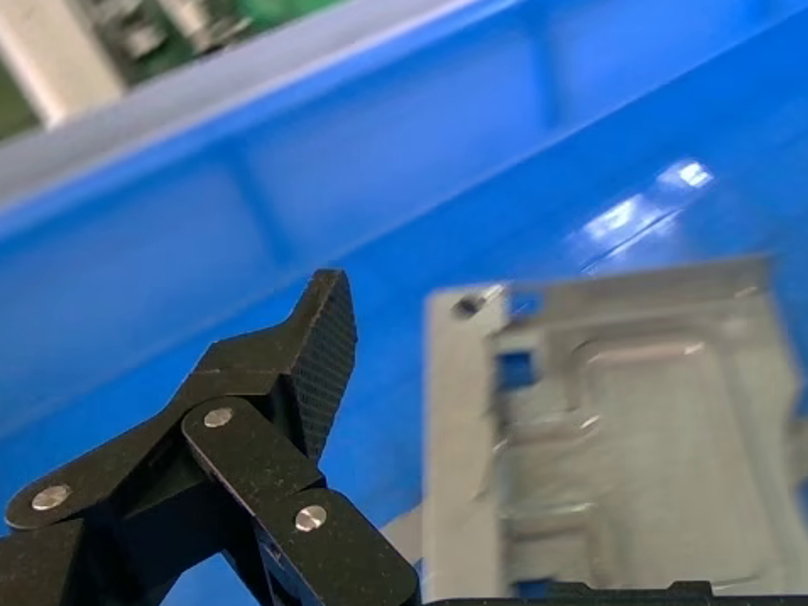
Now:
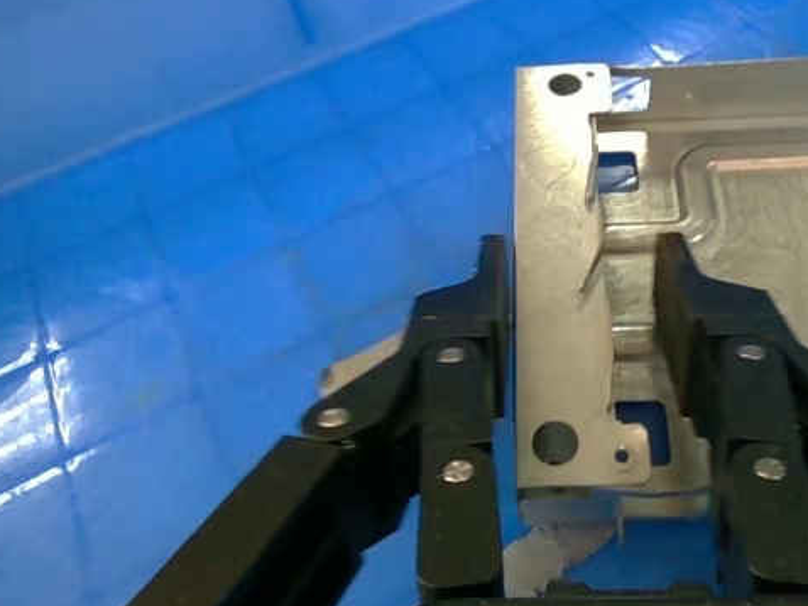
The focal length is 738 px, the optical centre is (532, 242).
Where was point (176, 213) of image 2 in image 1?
hidden
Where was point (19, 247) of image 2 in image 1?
[35, 469]
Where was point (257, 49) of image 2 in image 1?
[242, 273]
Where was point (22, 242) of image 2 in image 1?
[38, 464]
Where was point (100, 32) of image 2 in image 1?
[110, 281]
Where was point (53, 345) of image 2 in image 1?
hidden
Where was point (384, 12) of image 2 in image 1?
[350, 228]
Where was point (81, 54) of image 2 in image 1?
[93, 300]
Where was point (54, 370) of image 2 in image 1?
hidden
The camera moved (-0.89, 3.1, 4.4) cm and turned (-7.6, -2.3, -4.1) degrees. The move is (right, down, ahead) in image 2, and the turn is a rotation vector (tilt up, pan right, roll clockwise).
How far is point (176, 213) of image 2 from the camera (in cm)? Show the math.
Match in image 1: hidden, so can't triangulate
Depth by eye ~ 22.8 cm
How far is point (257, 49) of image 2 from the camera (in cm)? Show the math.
Match in image 1: (242, 273)
Lens distortion: small
With the camera's turn undone = (242, 273) rotated by (7.6, 2.3, 4.1) degrees = (276, 156)
Shift in y = 156 - 49 = 107 px
Pixels from centre = 156 - 242 = -86 px
Depth = (focal length * move down - pixels from centre * move ahead) / shift = (738 * 3.1 - (-86) * 4.4) / 107 = (2287.8 - (-378.4)) / 107 = 2666.2 / 107 = 24.9 cm
